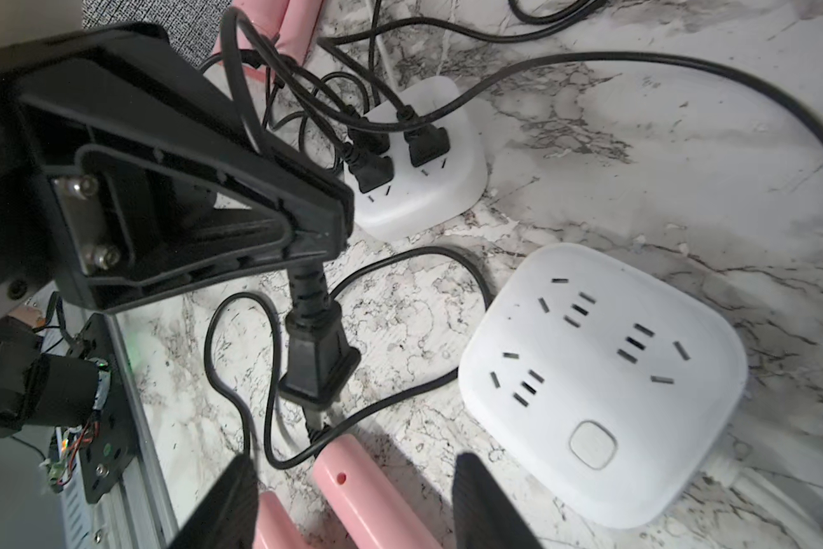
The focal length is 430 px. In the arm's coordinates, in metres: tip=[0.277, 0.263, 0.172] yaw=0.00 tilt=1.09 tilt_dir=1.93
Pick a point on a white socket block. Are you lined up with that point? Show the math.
White socket block: at (602, 366)
Where the gripper would land if lowered straight down: (534, 494)
Offset right in the picture ≈ 0.046 m
Offset up in the picture ≈ 0.047 m
Picture right, in the arm's axes = (cos(yaw), sin(yaw)) = (cos(0.00), sin(0.00)) = (1.000, 0.000)
Picture up, in the arm's axes = (-sin(yaw), cos(yaw)) = (0.000, 1.000)
Move = offset right · picture right + offset up · picture up = 0.046 · (1.000, 0.000) + 0.047 · (0.000, 1.000) = (0.046, 0.047) m
New position = tip + move = (0.277, 0.263) + (0.046, 0.047) = (0.323, 0.310) m
Length of the move = √(0.046² + 0.047²) = 0.066 m
Lined up (within 0.02 m)? 0.066 ≥ 0.02, so no
